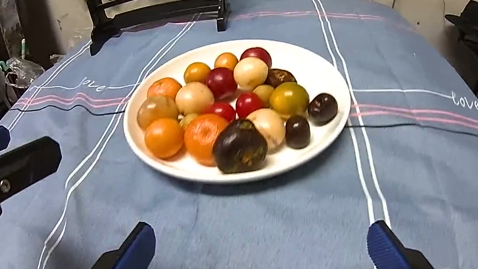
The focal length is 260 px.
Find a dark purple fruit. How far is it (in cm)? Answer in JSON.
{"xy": [240, 147], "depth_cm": 20.3}
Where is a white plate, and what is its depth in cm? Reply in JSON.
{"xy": [333, 75], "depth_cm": 29.3}
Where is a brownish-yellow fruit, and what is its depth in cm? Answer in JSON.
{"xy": [158, 111], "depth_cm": 24.2}
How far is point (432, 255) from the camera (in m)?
0.16
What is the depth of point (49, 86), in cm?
39.9
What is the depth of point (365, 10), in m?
0.52
